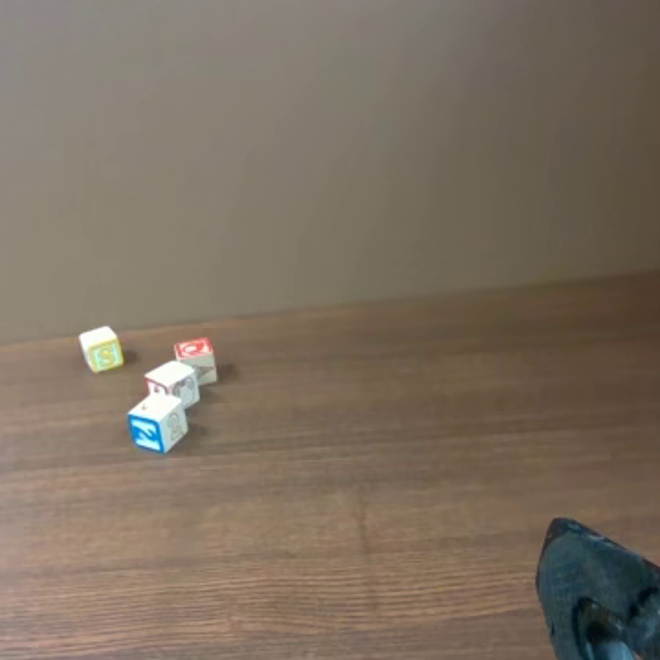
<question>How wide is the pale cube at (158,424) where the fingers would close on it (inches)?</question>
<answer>~1.6 in</answer>
